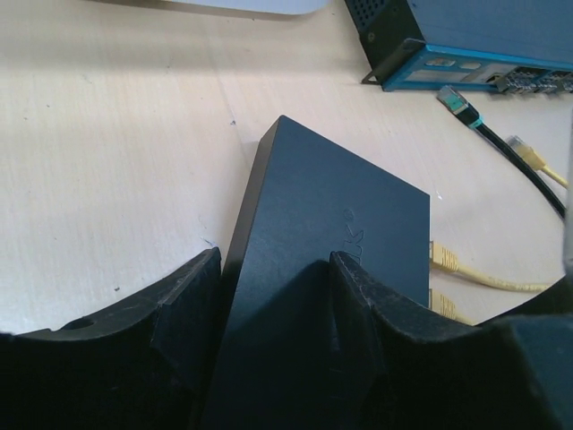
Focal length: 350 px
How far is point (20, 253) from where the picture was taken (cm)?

12.0

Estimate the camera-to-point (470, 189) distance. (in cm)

26.8

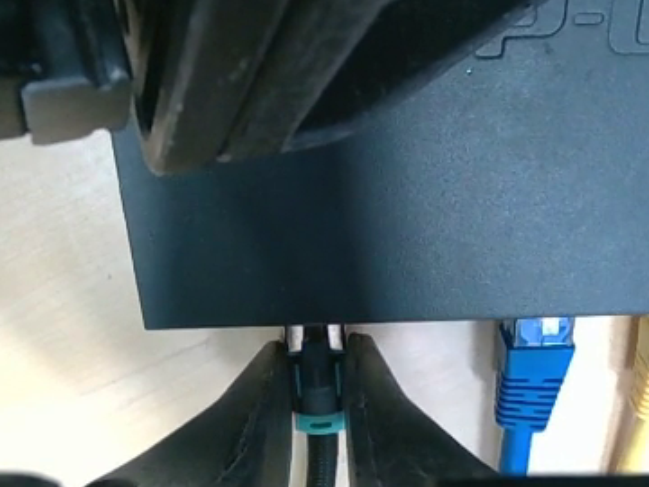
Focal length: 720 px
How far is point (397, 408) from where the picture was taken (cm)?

10.2

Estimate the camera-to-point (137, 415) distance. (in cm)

16.2

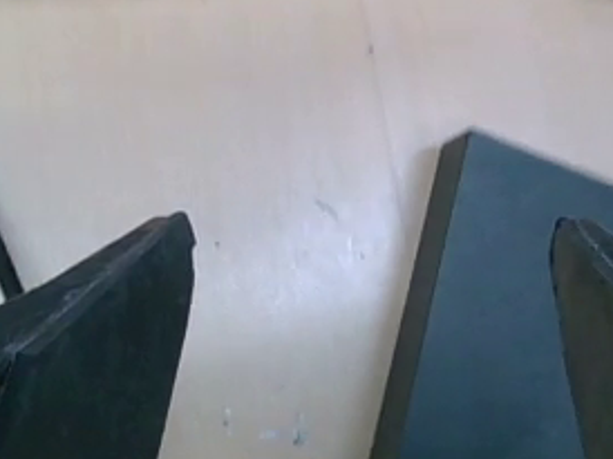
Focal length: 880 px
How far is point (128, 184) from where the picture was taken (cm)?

30.8

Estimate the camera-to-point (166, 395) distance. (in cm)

14.2

